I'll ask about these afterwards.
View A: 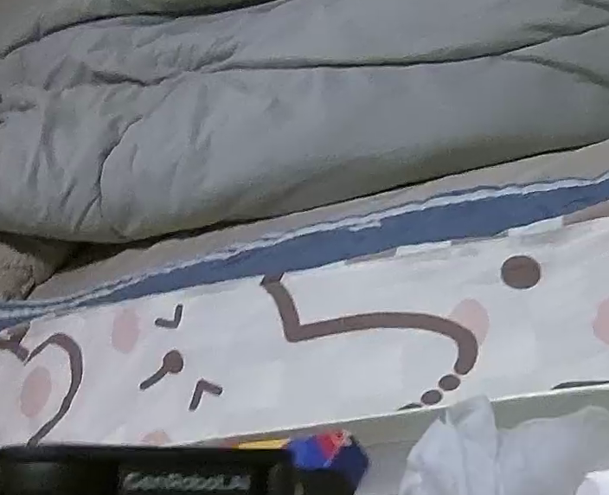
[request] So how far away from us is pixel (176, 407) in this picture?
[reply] Around 42.7 centimeters
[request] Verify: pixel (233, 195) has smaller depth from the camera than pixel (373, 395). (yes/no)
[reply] No
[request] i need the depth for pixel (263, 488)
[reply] Around 17.6 centimeters
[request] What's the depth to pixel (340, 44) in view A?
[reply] Around 64.4 centimeters
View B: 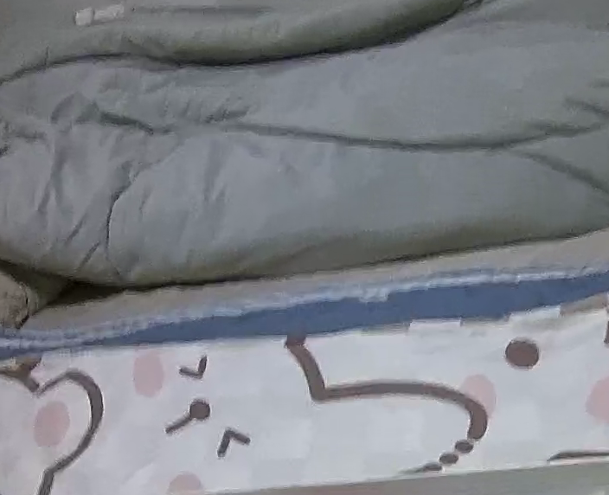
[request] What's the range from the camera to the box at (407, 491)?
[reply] Around 32.4 centimeters
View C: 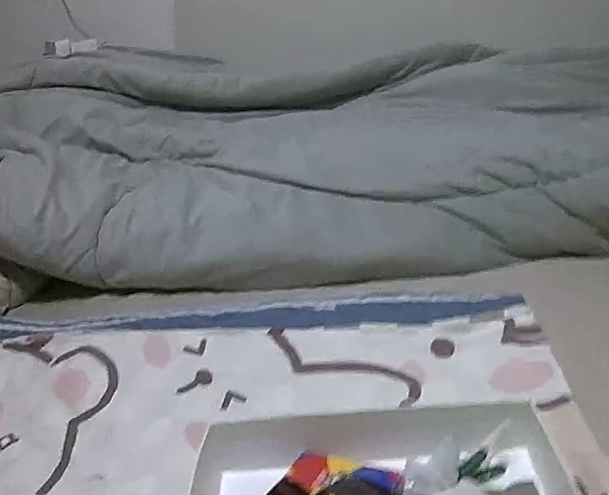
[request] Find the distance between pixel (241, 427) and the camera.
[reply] Around 51.4 centimeters
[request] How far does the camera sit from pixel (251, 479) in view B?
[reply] Around 42.3 centimeters
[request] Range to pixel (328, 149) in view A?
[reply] Around 61.5 centimeters
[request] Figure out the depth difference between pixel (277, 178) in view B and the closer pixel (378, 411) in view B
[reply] Around 26.2 centimeters
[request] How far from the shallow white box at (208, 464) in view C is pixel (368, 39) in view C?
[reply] Around 101.5 centimeters
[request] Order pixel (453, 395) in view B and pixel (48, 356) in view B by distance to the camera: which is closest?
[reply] Pixel (453, 395) in view B
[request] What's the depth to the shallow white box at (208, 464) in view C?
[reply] Around 49.7 centimeters
